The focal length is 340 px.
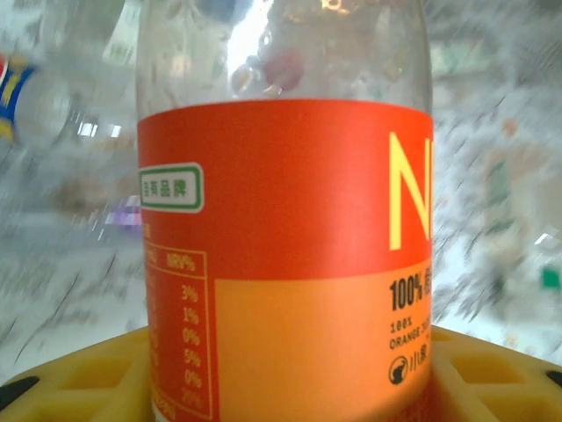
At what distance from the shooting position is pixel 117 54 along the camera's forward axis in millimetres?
247

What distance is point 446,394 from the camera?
0.212 ft

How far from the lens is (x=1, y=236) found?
0.238m

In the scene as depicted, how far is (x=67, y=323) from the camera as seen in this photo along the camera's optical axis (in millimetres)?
229

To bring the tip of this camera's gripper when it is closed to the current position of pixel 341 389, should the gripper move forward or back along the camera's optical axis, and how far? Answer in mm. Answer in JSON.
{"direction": "back", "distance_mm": 44}

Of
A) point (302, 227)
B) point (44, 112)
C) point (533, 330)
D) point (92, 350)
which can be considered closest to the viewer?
point (302, 227)

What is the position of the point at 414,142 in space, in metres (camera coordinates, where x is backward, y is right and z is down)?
(-0.055, 0.021, -0.011)

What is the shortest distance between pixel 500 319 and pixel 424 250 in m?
0.305

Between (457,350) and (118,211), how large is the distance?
0.253 m

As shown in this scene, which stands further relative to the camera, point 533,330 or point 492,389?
point 533,330

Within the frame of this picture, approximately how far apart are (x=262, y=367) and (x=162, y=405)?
0.082ft

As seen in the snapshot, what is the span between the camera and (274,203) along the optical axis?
48 mm

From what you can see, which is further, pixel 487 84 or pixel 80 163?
pixel 487 84

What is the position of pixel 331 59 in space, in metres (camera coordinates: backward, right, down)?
(-0.053, 0.007, -0.024)

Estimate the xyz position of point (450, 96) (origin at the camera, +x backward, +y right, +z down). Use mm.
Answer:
(-381, 186, -129)

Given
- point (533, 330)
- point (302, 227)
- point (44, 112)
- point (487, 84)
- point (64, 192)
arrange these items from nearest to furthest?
point (302, 227) < point (44, 112) < point (64, 192) < point (533, 330) < point (487, 84)

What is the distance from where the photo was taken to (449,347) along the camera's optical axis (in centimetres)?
7.3

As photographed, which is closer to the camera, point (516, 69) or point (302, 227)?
point (302, 227)

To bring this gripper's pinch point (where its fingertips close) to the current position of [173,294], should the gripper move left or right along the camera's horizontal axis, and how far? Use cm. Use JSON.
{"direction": "left", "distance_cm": 1.9}

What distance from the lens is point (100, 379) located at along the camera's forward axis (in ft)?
0.236

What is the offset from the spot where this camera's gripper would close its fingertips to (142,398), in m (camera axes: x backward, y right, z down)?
(0.028, -0.029, 0.002)

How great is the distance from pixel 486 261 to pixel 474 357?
0.288 metres

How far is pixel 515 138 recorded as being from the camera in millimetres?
380

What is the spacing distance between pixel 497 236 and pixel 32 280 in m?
0.393

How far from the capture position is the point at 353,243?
50 mm

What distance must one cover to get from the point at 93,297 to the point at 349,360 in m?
0.239

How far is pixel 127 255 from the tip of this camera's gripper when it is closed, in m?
0.197
